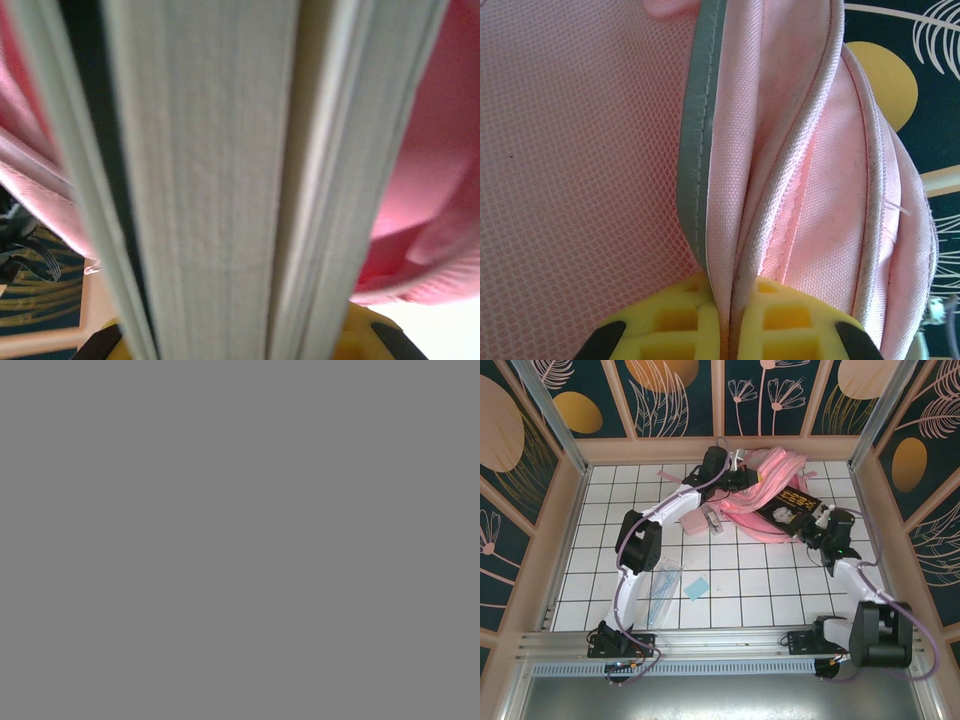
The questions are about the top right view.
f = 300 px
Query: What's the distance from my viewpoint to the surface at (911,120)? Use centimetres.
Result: That's 47.0 centimetres.
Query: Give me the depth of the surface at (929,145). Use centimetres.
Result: Estimated at 46.9 centimetres.
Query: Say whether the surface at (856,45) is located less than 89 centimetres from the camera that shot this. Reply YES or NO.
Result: YES.
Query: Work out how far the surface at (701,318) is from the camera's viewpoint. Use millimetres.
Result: Approximately 66 millimetres.
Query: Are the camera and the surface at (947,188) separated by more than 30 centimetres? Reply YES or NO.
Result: YES.
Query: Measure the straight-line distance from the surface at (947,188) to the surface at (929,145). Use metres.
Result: Roughly 0.076 metres in a straight line.
